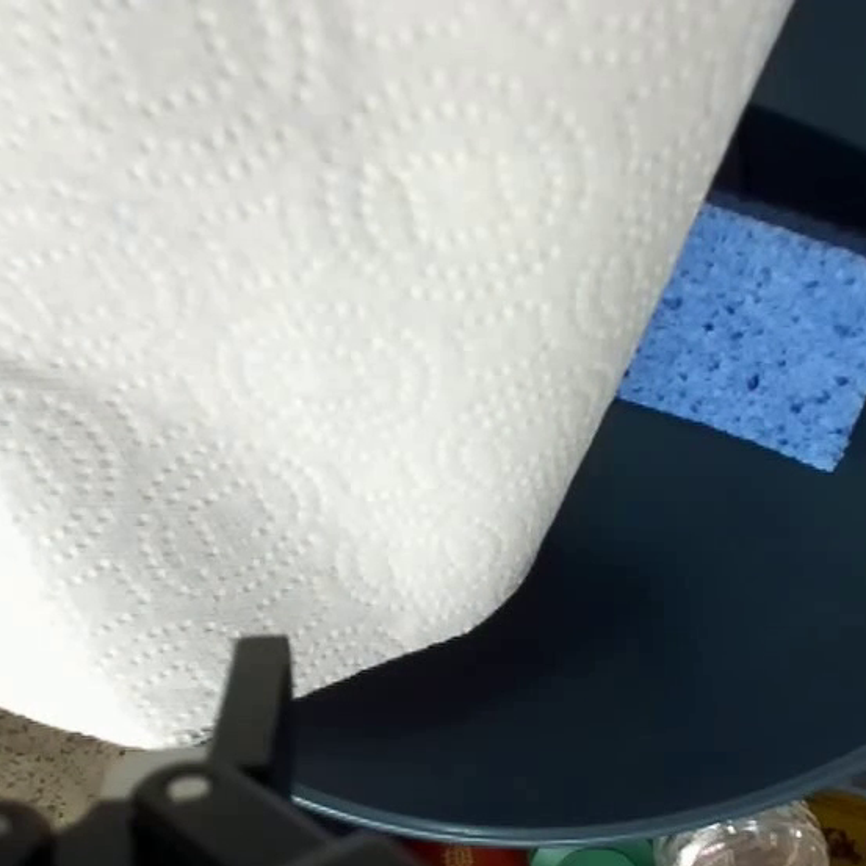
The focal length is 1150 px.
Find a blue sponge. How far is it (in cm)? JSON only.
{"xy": [782, 310], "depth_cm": 31.2}
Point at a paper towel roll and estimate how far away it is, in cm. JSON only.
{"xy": [295, 221], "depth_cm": 20.0}
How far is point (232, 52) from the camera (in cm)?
17.6
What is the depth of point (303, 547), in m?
0.255
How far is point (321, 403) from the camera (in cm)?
22.9
